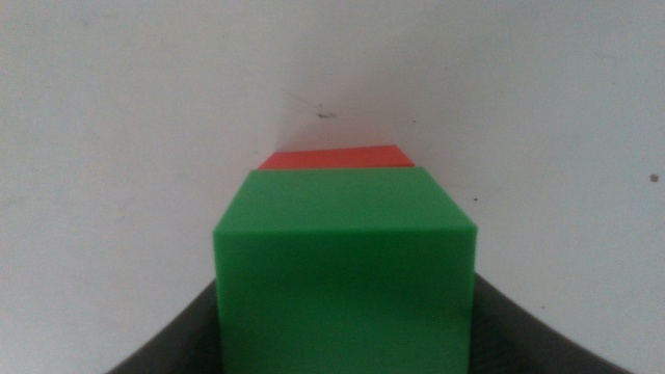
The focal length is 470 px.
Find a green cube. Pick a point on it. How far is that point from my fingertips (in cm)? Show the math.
Where the fingertips would meet: pixel (352, 302), depth ≈ 11.9 cm
Green cube: pixel (345, 242), depth ≈ 9.5 cm
Forward = object depth − fingertip depth = 9.5 − 11.9 = -2.4 cm
Right of the fingertips ≈ -0.2 cm
Down from the fingertips ≈ -1.8 cm
Distance = √(forward² + right² + down²) = √((-2.4)² + (-0.2)² + (-1.8)²) = 3.0 cm
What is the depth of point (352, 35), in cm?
17.4
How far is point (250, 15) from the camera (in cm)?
17.3
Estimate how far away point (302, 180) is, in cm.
13.3
